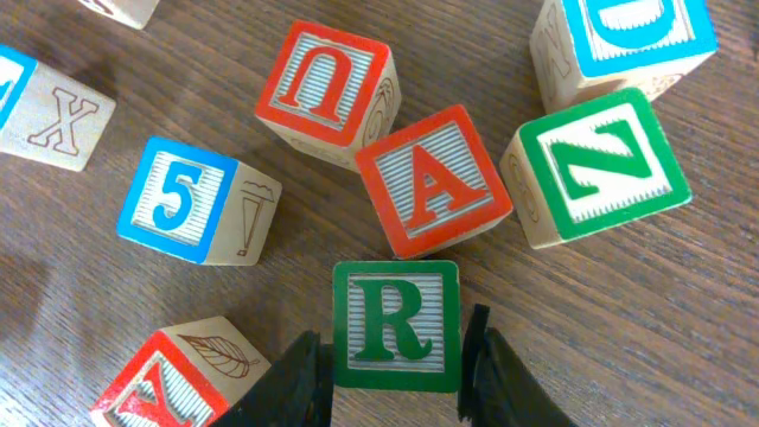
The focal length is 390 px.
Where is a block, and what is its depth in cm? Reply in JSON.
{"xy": [202, 199], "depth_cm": 10.3}
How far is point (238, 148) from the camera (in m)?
0.137
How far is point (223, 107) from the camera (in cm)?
14.0
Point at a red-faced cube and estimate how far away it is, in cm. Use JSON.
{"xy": [439, 195], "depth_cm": 9.2}
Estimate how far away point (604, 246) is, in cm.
11.3
